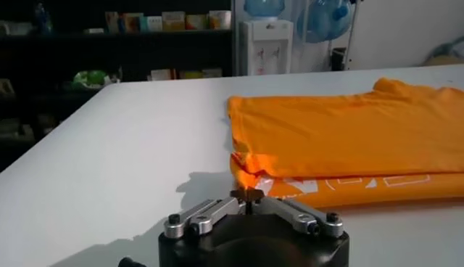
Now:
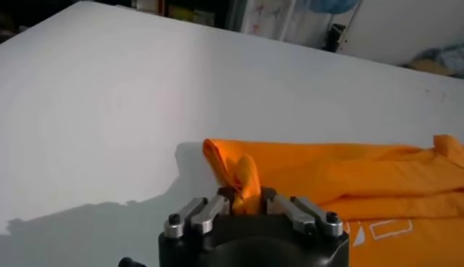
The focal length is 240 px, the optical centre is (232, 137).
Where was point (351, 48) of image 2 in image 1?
[357, 64]
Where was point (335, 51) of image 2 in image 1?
[341, 70]
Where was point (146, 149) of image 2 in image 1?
[179, 191]
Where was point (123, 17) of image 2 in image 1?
[142, 87]
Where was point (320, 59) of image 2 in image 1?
[327, 80]
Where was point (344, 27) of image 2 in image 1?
[344, 49]
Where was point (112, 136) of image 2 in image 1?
[147, 186]
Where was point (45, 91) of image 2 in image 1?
[86, 161]
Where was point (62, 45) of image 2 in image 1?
[96, 121]
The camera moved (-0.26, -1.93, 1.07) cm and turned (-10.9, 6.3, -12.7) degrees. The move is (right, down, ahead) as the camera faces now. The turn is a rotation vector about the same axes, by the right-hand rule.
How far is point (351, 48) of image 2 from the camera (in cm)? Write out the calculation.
In image 1: (357, 64)
Lens distortion: small
Corrected for the turn = (357, 64) rotated by (10.9, -6.3, 12.7) degrees = (350, 44)
Parallax in y = 44 - 48 = -4 px, too small to triangulate
Estimated depth ≈ 198.7 cm
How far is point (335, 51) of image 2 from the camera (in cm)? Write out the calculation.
In image 1: (341, 70)
Lens distortion: small
Corrected for the turn = (341, 70) rotated by (10.9, -6.3, 12.7) degrees = (333, 46)
Parallax in y = 46 - 51 = -5 px, too small to triangulate
Estimated depth ≈ 170.9 cm
